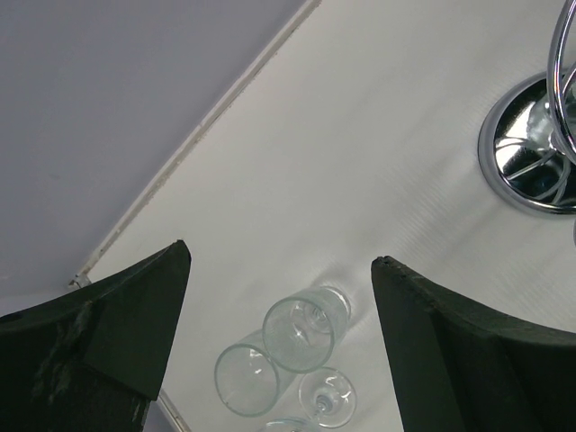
### Along the viewing direction, how far away is pixel x=476, y=396, in cm?
~6.8 cm

### What's the distance to pixel x=139, y=105 from the camera position, in cm?
~39.5 cm

### Which of the two, pixel x=87, y=415 or pixel x=139, y=316, is further from the camera?
pixel x=139, y=316

### Guess how far pixel x=27, y=56 is from the lens. Answer in cm.
~27.6 cm

### distance camera pixel x=371, y=173
Answer in cm.
~41.0 cm

### What's the distance from my viewpoint to pixel x=147, y=139, in cm?
~44.8 cm

